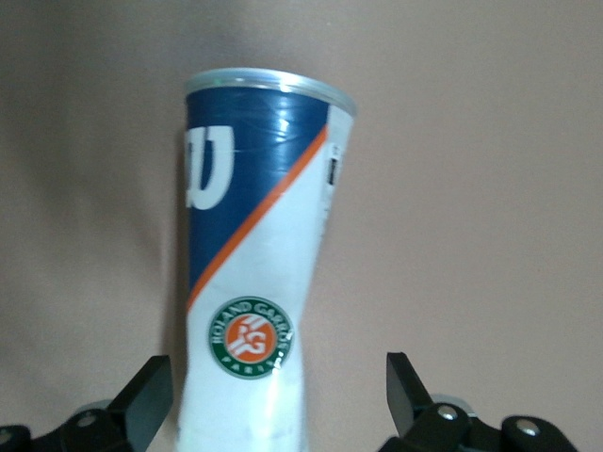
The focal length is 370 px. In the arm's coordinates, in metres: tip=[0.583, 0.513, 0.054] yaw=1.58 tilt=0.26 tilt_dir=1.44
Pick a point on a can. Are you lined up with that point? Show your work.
Can: pixel (268, 131)
Where the gripper would land: (279, 360)
Gap right in the picture: about -0.005 m
Gap up in the picture: about 0.098 m
Picture right, in the arm's axes = (cos(yaw), sin(yaw)) = (cos(1.58), sin(1.58)) = (-0.009, 1.000)
Picture up, in the arm's axes = (-sin(yaw), cos(yaw)) = (-1.000, -0.009)
Move = gap right * picture right + gap up * picture up = -0.005 * (-0.009, 1.000) + 0.098 * (-1.000, -0.009) = (-0.098, -0.006) m
New position = tip + move = (0.583, 0.513) + (-0.098, -0.006) = (0.485, 0.507) m
Length of the move = sqrt((-0.098)^2 + (-0.006)^2) = 0.098 m
Lined up (within 0.02 m)? 0.098 >= 0.02, so no
